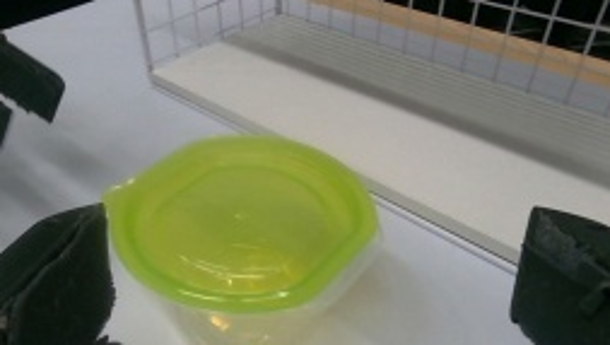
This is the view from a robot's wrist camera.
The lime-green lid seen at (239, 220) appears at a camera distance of 22 cm.
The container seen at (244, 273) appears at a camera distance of 19 cm.
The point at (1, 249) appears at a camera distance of 27 cm.
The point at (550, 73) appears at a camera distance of 44 cm.
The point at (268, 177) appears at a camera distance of 24 cm.
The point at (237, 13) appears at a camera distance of 55 cm.
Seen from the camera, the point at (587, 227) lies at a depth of 9 cm.
